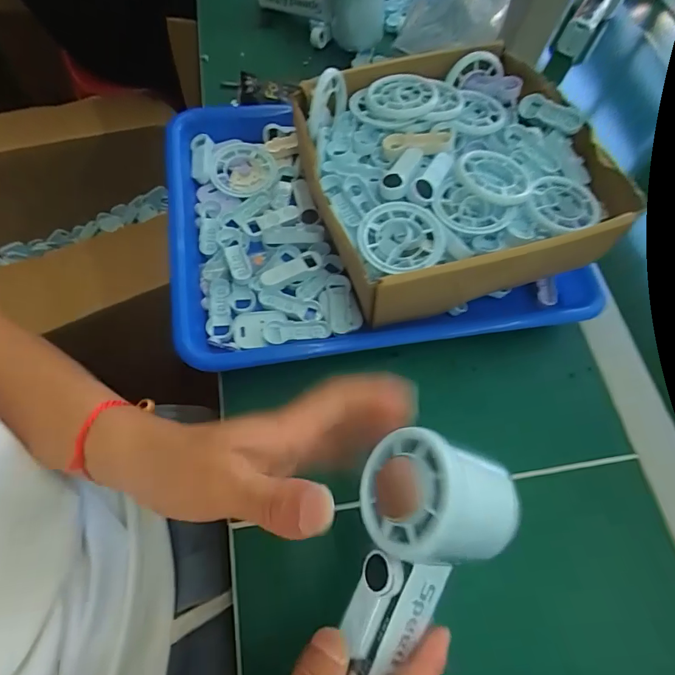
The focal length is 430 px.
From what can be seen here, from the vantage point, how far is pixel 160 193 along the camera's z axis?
813 mm

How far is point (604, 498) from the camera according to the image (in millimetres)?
305

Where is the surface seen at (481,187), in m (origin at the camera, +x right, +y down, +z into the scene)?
(0.101, -0.105, 0.301)

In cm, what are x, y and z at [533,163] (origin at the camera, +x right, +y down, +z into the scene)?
(15.1, -13.4, 33.2)

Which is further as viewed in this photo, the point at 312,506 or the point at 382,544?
the point at 382,544

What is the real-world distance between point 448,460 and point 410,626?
84mm

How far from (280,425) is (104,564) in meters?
0.180

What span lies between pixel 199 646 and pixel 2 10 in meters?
1.216

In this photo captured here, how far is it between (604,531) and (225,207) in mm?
381

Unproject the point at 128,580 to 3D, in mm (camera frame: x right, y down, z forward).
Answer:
(-145, 168, 298)

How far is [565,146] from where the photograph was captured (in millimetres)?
332

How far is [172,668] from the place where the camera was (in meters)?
0.320

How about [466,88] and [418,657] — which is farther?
[466,88]

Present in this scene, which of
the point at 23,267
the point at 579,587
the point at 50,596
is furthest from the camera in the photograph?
the point at 23,267

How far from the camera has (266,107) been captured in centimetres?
39.8

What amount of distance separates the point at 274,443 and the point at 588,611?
249mm

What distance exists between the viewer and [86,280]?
62.9 centimetres

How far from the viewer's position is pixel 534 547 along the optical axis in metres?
0.306

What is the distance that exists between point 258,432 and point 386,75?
30.7 cm

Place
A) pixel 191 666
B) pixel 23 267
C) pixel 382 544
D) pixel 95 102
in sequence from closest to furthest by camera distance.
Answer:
pixel 382 544 < pixel 191 666 < pixel 23 267 < pixel 95 102

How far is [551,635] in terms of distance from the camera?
0.281 metres

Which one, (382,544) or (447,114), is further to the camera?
(447,114)

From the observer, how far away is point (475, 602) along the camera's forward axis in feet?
0.970
